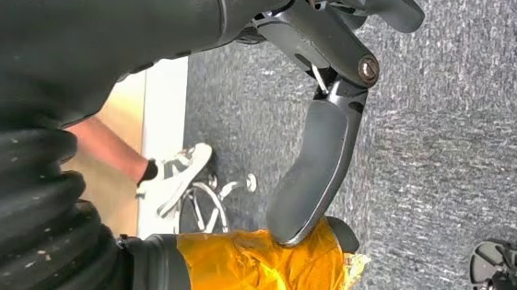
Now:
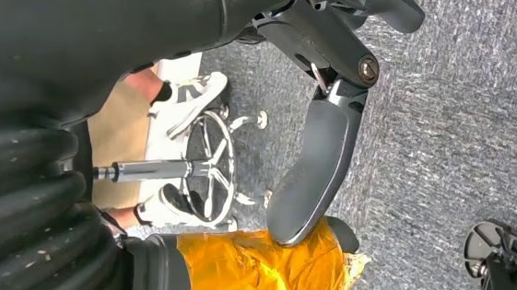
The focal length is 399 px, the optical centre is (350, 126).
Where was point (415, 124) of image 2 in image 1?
[399, 159]
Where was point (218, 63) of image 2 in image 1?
[201, 135]
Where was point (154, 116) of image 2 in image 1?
[142, 196]
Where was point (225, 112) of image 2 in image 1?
[213, 182]
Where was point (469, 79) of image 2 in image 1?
[442, 107]
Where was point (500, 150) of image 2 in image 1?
[485, 169]
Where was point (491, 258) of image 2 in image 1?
[497, 276]
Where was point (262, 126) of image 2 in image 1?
[252, 189]
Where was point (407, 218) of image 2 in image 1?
[409, 254]
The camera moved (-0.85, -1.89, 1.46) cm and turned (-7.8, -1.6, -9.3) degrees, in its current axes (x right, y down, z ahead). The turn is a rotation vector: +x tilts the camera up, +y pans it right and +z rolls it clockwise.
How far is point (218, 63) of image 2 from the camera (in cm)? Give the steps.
In image 1: (201, 135)
Lens distortion: small
Corrected for the turn = (201, 135) rotated by (7.8, 1.6, 9.3) degrees = (217, 57)
Shift in y = 57 − 63 = -6 px, too small to triangulate
Estimated depth ≈ 118.6 cm
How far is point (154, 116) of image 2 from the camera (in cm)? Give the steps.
In image 1: (142, 196)
Lens distortion: small
Corrected for the turn = (142, 196) rotated by (7.8, 1.6, 9.3) degrees = (154, 108)
Shift in y = 108 − 116 = -8 px, too small to triangulate
Estimated depth ≈ 103.8 cm
